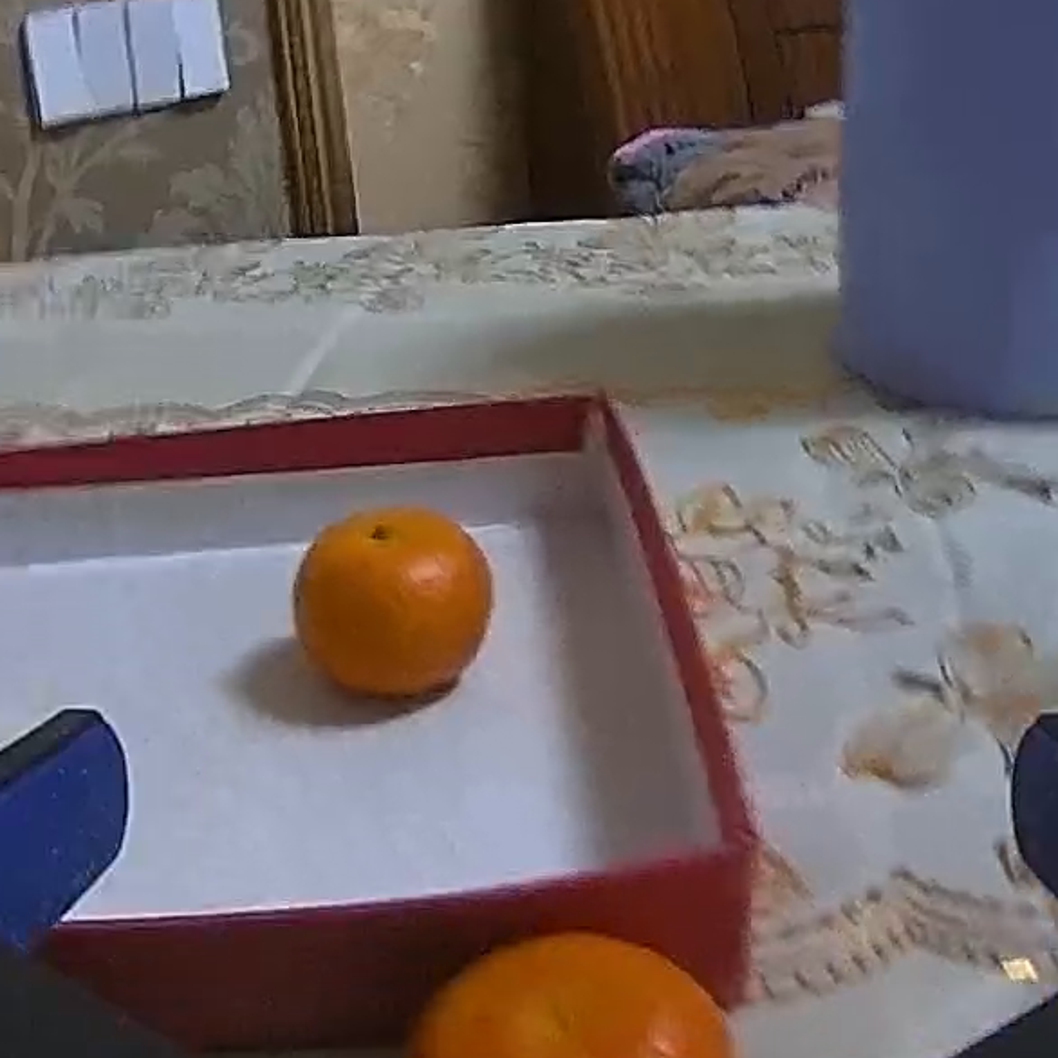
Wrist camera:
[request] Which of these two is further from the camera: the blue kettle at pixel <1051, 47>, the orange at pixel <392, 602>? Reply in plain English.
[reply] Of the pair the blue kettle at pixel <1051, 47> and the orange at pixel <392, 602>, the one farther out is the blue kettle.
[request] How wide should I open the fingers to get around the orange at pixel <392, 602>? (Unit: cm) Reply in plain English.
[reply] The width across the orange at pixel <392, 602> works out to 4.3 cm.
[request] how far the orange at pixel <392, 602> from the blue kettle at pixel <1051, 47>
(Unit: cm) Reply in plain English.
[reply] Measured in 3D, the distance from the orange at pixel <392, 602> to the blue kettle at pixel <1051, 47> is 26.0 cm.
